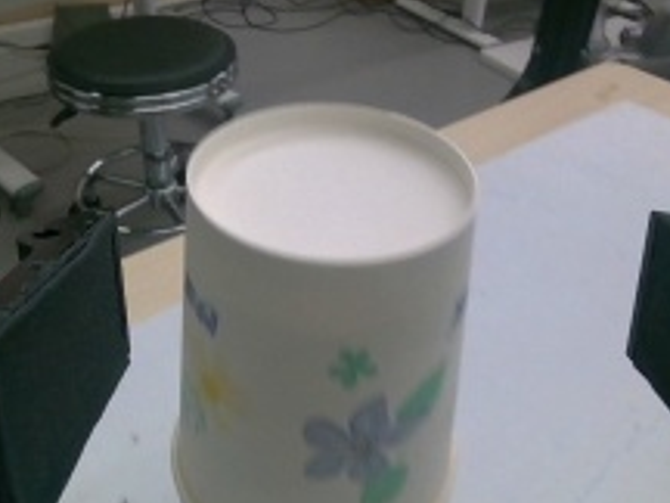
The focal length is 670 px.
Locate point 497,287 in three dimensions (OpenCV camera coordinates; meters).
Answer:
(0.094, 0.020, 0.393)

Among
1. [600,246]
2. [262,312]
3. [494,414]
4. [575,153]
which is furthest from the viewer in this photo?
[575,153]

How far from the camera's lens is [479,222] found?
0.440m

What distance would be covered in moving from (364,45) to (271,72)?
0.379m

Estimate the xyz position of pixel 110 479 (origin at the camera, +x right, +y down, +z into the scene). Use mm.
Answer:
(-96, 97, 284)

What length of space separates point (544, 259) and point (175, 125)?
1438mm

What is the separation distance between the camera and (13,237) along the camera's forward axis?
1.383 m

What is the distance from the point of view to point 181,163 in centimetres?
148.4

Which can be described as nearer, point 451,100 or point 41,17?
point 451,100

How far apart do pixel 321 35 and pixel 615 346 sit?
6.716 feet

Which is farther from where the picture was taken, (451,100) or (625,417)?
(451,100)

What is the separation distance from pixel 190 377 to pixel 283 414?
0.080ft

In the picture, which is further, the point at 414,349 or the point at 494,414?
the point at 494,414

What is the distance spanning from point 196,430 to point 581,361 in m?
0.264

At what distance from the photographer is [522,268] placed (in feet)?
1.338

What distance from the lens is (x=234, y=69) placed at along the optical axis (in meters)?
1.125

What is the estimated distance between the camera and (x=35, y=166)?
1583 millimetres

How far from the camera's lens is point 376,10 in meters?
2.443

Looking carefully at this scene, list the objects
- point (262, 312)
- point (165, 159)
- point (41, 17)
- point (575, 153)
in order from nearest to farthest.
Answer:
point (262, 312) < point (575, 153) < point (165, 159) < point (41, 17)

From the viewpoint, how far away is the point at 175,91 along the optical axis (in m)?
1.052

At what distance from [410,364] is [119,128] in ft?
5.744

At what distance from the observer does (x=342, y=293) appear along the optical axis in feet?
0.349

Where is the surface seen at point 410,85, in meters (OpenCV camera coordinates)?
(0.223, -0.493, 1.994)
